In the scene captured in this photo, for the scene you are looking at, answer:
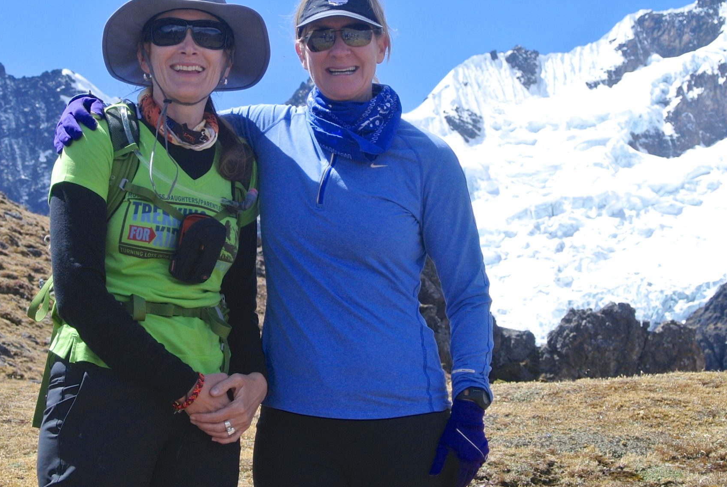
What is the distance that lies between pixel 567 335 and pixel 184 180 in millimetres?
28793

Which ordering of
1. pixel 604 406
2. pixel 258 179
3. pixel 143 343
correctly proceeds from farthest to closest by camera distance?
pixel 604 406, pixel 258 179, pixel 143 343

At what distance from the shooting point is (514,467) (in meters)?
8.91

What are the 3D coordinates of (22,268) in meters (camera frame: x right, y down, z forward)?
(-13.32, 0.98, 34.58)

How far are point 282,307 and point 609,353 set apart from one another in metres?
28.7

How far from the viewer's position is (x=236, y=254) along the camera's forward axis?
405 cm

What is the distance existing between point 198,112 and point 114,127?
0.44m

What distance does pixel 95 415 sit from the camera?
352cm

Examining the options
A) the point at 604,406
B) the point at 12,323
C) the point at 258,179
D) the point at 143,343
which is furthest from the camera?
the point at 12,323

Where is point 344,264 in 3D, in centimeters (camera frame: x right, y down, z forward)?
(-8, 9, 404)

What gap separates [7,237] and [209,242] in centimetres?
3818

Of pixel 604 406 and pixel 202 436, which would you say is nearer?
pixel 202 436

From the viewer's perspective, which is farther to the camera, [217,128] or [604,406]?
[604,406]

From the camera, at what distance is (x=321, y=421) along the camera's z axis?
13.0 feet

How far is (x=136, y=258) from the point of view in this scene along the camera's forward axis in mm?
3685

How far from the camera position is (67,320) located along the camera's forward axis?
11.6ft

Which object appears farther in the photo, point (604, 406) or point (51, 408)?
point (604, 406)

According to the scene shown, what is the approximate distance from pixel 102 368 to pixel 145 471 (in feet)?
1.49

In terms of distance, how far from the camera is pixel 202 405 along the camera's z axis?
12.1 ft

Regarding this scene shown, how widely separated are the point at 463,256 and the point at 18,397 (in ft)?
42.1

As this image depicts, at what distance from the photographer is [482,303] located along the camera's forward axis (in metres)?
4.30

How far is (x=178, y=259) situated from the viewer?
12.0 ft

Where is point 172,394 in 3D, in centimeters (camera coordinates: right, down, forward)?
(-77, 61, 359)
